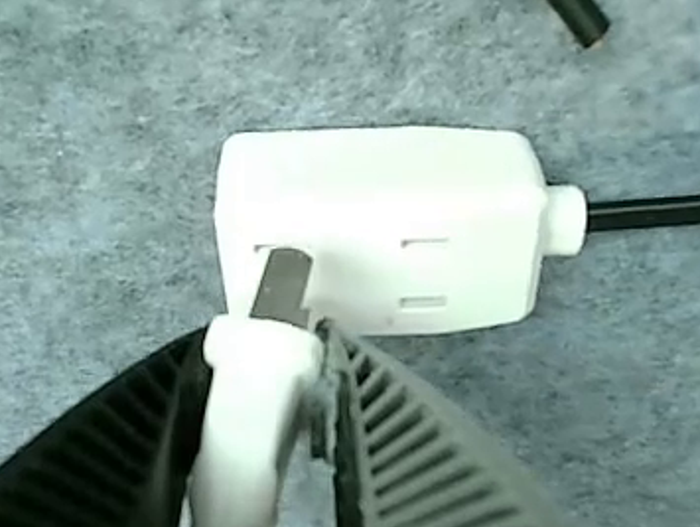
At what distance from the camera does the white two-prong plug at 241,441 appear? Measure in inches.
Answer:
About 4.5 inches
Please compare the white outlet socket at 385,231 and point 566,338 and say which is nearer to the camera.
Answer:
The white outlet socket at 385,231
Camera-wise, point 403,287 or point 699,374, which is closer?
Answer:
Point 403,287
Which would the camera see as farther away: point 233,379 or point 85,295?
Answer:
Point 85,295
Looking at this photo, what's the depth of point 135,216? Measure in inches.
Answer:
About 6.0 inches
